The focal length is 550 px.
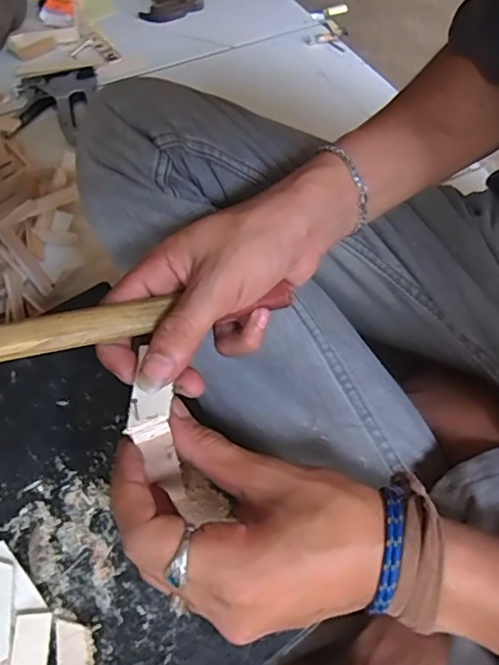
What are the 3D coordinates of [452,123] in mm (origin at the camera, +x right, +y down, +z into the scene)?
(135, -139, 350)

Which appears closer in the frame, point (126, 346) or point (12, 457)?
point (126, 346)

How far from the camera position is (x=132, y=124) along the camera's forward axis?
0.390 meters

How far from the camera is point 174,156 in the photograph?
40.0 cm

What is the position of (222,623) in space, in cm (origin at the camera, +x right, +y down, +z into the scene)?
(-1.1, 11.9, 24.7)

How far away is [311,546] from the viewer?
248mm

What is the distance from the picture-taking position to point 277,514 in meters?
0.256

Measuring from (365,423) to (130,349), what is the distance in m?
0.176

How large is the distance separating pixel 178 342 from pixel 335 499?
105mm

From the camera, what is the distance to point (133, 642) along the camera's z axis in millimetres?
324

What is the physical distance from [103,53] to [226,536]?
0.802 metres

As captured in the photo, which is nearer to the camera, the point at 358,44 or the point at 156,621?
the point at 156,621

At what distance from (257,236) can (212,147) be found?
0.146 m

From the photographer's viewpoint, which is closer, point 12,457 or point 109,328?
point 109,328

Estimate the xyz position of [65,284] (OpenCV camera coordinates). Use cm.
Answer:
(-19.1, -5.2, 57.4)

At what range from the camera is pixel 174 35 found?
2.754 feet

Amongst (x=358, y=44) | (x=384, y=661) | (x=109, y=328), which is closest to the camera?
(x=109, y=328)

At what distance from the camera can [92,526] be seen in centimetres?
35.2

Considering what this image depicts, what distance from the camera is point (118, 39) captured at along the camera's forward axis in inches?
32.80

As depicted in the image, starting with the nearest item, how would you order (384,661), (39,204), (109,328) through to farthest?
(109,328), (384,661), (39,204)

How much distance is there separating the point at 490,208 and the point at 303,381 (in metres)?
0.218

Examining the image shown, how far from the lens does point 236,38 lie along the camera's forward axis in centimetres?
84.7

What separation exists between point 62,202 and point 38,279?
0.105 metres
